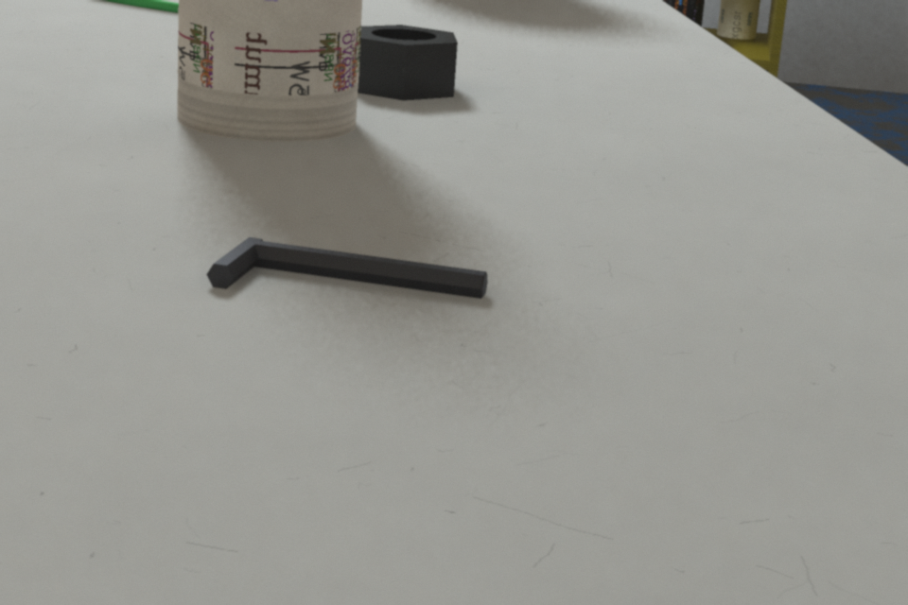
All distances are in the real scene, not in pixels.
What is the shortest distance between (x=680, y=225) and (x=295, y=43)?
13.9 centimetres

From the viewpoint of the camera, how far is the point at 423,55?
1.984 ft

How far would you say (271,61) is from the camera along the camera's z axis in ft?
1.72

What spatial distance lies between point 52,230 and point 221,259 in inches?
2.31

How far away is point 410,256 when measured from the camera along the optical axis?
424 mm

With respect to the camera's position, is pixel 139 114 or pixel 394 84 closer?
pixel 139 114

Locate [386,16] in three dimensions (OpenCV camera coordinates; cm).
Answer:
(-3.2, -13.5, 78.6)

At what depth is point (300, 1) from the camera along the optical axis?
1.706 feet

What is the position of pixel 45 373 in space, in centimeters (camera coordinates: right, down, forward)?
(-8.1, 1.4, 33.2)

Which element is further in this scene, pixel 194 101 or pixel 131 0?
pixel 131 0

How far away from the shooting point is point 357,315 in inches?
14.91

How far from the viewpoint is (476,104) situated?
0.61 meters

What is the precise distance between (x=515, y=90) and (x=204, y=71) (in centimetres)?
14.9

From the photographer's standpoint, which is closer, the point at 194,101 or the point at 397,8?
the point at 194,101

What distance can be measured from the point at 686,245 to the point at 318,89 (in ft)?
0.47

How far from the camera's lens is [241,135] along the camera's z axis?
1.744ft

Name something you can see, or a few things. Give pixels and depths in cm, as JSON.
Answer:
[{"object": "hex key", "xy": [345, 268], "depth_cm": 40.0}]

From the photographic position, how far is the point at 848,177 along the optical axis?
540mm
